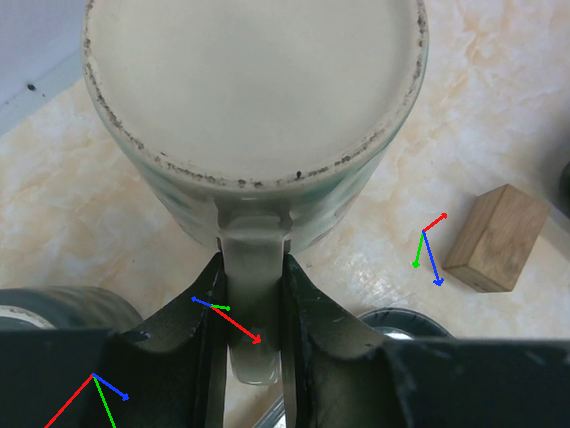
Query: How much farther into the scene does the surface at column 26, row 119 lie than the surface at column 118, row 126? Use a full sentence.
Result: Measured from the camera, the surface at column 26, row 119 sits behind the surface at column 118, row 126 by 17.6 cm.
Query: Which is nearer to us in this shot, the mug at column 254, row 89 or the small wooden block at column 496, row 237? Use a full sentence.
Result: Between the mug at column 254, row 89 and the small wooden block at column 496, row 237, the one closer to the camera is the mug.
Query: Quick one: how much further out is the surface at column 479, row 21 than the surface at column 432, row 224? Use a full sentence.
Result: With the surface at column 432, row 224 set to zero depth, the surface at column 479, row 21 sits at 4.1 cm.
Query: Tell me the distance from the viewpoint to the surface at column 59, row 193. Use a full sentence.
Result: The surface at column 59, row 193 is at a depth of 24.0 cm.
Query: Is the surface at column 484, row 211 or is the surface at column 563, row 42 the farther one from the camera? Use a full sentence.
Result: Comparing how far the surface at column 484, row 211 and the surface at column 563, row 42 are from the camera, the farther is the surface at column 563, row 42.
